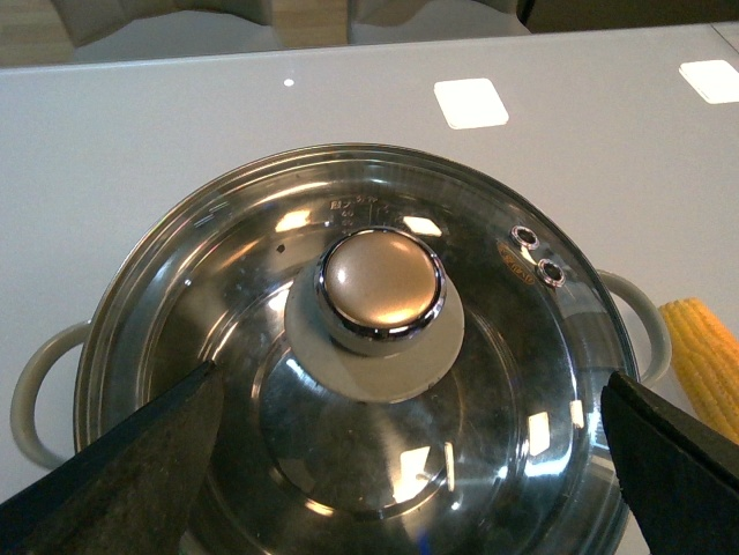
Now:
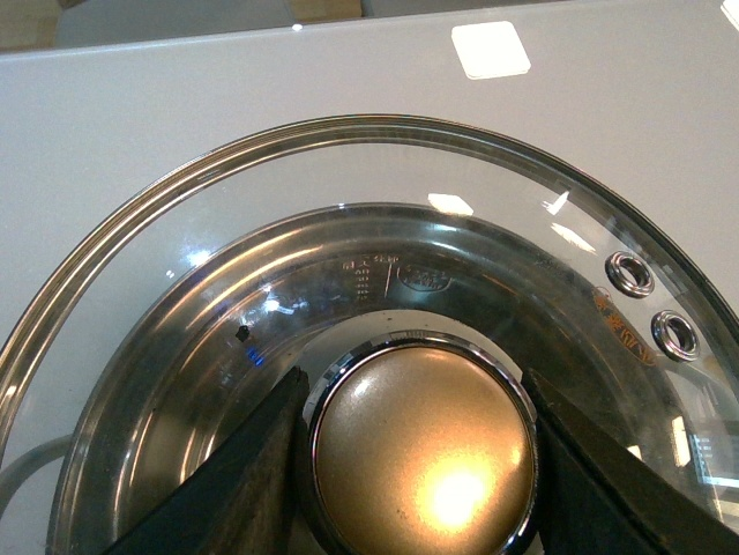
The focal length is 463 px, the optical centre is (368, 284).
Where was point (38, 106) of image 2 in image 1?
[52, 115]
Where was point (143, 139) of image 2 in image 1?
[147, 141]
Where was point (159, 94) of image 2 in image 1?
[162, 104]
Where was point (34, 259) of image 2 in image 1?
[46, 241]
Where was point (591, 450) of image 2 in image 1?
on the gripper
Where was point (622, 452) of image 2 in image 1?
on the gripper
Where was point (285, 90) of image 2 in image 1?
[275, 100]
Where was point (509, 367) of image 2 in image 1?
moved
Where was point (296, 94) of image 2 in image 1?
[284, 103]
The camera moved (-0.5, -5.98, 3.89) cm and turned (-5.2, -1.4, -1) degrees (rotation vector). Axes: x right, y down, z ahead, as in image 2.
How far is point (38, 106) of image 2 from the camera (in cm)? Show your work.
Match in image 1: (52, 115)
Lens distortion: small
With the camera's turn undone = (52, 115) rotated by (5.2, 1.4, 1) degrees = (60, 63)
Parallax in y = 63 - 106 = -43 px
Pixels from centre = 63 - 284 = -221 px
Depth = (focal length * move down - pixels from centre * move ahead) / parallax = (463 * (-5.98) - (-221) * 3.89) / (-43) = (-2768.74 - (-859.69)) / (-43) = -1909.05 / (-43) = 44.4 cm
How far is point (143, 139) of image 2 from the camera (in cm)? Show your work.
Match in image 1: (147, 141)
Lens distortion: small
With the camera's turn undone = (147, 141) rotated by (5.2, 1.4, 1) degrees = (157, 92)
Parallax in y = 92 - 139 = -47 px
Pixels from centre = 92 - 284 = -192 px
Depth = (focal length * move down - pixels from centre * move ahead) / parallax = (463 * (-5.98) - (-192) * 3.89) / (-47) = (-2768.74 - (-746.88)) / (-47) = -2021.86 / (-47) = 43.0 cm
